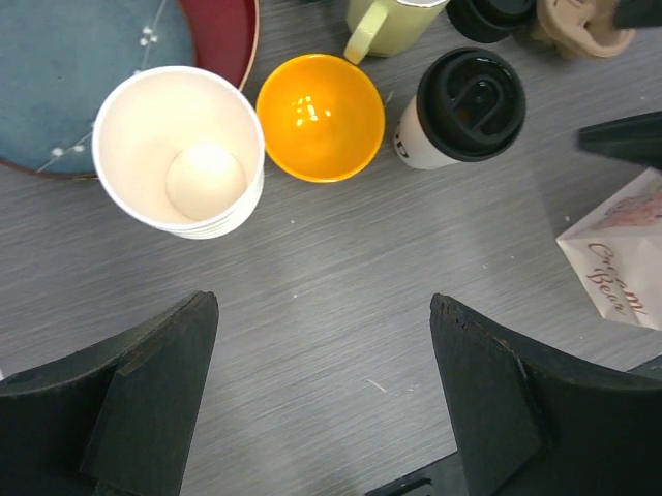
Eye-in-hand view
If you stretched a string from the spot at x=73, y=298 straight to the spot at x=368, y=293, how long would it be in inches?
10.9
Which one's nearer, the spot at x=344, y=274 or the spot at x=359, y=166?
spot at x=359, y=166
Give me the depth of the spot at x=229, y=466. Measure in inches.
15.4
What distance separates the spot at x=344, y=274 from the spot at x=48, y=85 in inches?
12.5
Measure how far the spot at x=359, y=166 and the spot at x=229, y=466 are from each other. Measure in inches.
12.2
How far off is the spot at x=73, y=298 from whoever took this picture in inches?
14.5
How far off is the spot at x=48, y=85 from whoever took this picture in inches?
13.9
